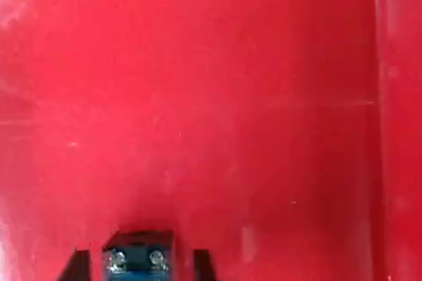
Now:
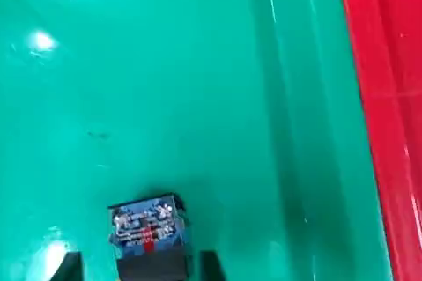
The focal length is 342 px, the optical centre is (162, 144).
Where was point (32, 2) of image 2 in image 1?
out of view
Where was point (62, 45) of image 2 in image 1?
out of view
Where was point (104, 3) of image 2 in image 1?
out of view
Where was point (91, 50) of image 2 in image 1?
out of view
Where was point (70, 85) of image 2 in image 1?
out of view
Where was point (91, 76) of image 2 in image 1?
out of view
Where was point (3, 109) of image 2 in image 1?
out of view
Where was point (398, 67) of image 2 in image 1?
out of view
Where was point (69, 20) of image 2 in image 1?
out of view
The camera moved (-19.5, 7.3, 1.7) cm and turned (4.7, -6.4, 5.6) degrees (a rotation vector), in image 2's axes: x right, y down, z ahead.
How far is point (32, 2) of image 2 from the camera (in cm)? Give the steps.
Match in image 1: out of view, so can't triangulate
Depth by eye ≈ 21.9 cm
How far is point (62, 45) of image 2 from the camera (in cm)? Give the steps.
Match in image 1: out of view, so can't triangulate
Depth by eye ≈ 21.1 cm
